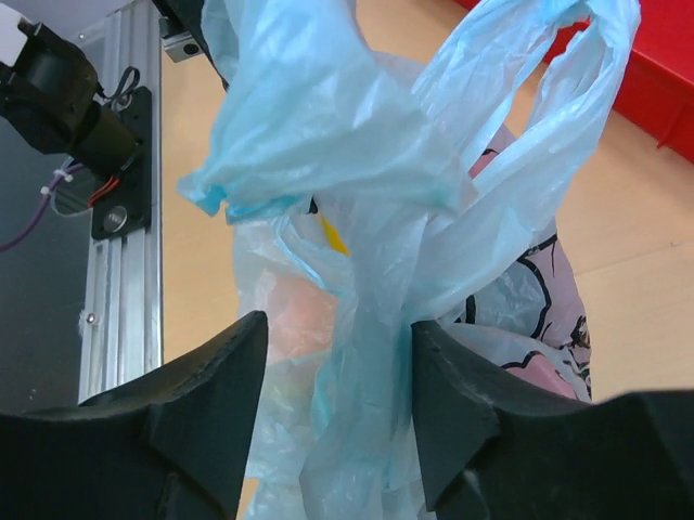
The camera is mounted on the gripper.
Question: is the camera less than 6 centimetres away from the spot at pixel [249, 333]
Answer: no

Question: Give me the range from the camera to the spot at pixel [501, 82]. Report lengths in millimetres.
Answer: 130 millimetres

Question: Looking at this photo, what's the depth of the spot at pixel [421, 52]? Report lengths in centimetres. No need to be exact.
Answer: 40 centimetres

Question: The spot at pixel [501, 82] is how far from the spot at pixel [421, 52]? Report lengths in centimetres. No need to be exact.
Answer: 31 centimetres

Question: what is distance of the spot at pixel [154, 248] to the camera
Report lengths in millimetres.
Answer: 425 millimetres

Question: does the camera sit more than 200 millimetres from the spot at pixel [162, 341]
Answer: yes

